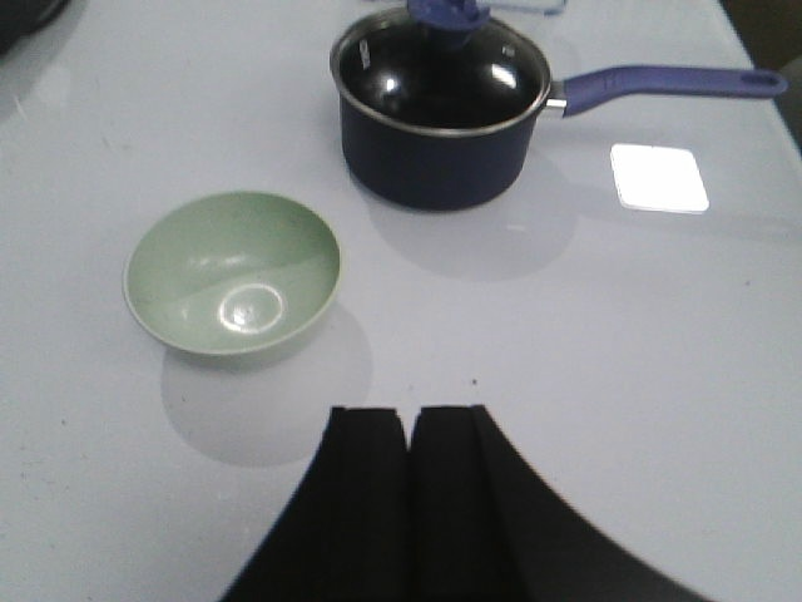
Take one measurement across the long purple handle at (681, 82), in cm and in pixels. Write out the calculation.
True span ~ 16.1 cm
Opposite edges: (563, 94), (778, 74)
Span in the image = sqrt((778 - 563)**2 + (94 - 74)**2) = 216 px
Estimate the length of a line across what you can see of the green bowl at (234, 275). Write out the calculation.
True span ~ 13.3 cm
Opposite edges: (126, 268), (338, 278)
Span in the image = sqrt((338 - 126)**2 + (278 - 268)**2) = 212 px
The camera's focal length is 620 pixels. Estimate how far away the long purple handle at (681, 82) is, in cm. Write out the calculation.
Depth = focal length * true span / span in the image = 620 * 16.1 / 216 = 46.2 cm
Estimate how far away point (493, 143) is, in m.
0.45
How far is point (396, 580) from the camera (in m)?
0.07
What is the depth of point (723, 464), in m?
0.39
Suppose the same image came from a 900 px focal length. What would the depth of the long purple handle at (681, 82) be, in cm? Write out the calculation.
Depth = focal length * true span / span in the image = 900 * 16.1 / 216 = 67.1 cm
